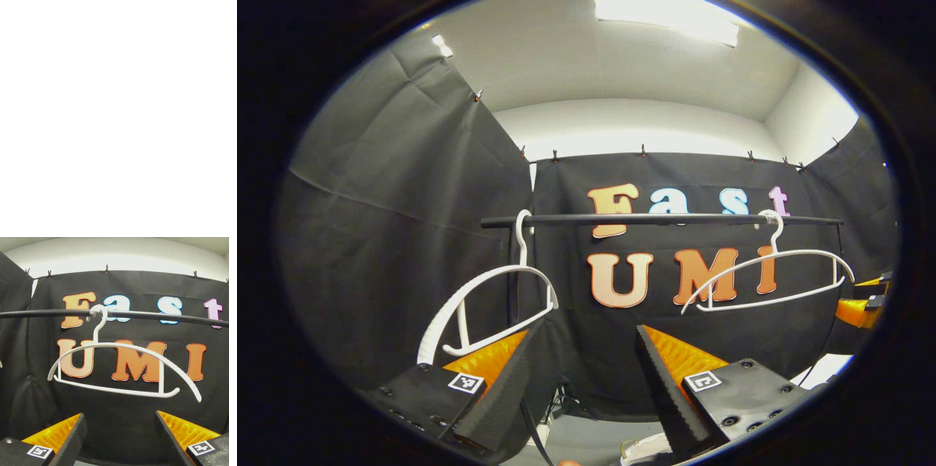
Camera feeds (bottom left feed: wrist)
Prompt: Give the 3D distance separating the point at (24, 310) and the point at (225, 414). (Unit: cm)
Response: 212.9 cm

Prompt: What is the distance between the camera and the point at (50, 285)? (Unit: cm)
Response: The point at (50, 285) sits about 126.2 cm away.

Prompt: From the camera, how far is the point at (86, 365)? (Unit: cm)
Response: Looks like 106.9 cm.

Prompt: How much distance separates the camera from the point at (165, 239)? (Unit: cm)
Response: 196.5 cm, roughly.

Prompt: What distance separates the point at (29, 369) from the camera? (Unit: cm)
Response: Looks like 113.8 cm.

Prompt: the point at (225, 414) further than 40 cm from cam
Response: yep

